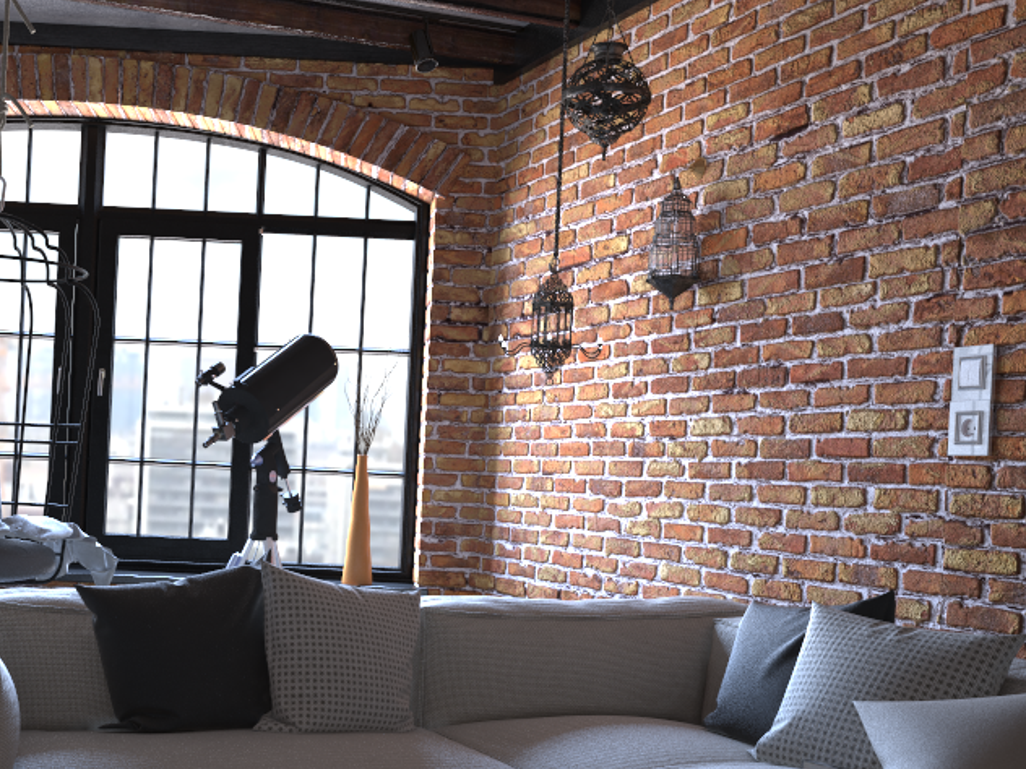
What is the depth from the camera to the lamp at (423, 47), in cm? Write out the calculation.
Edges: (417, 26), (429, 73)
Real size parallel to the image plane ≈ 18.7 cm
Apparent size = √((429 - 417)² + (73 - 26)²) = 49 px
Focal length ≈ 1440 px
Depth = focal length · real size / apparent size = 1440 · 18.7 / 49 = 549.6 cm
